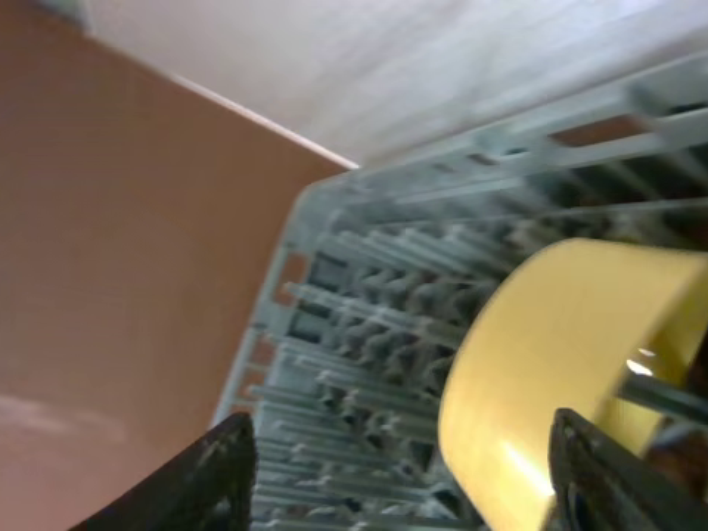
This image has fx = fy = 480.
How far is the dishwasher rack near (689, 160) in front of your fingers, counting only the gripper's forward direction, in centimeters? 13.7 centimeters.
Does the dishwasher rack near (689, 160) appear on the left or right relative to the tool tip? Right.
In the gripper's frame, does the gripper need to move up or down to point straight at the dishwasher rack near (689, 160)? Up.
